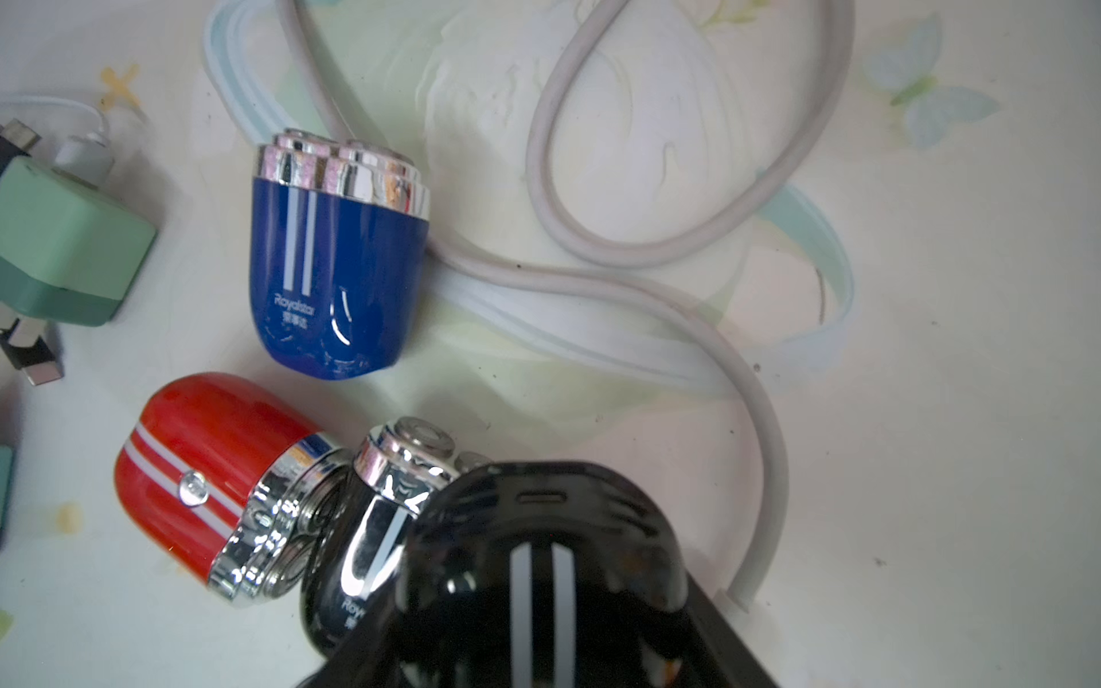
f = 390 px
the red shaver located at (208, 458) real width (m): 0.070
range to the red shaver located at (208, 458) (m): 0.121
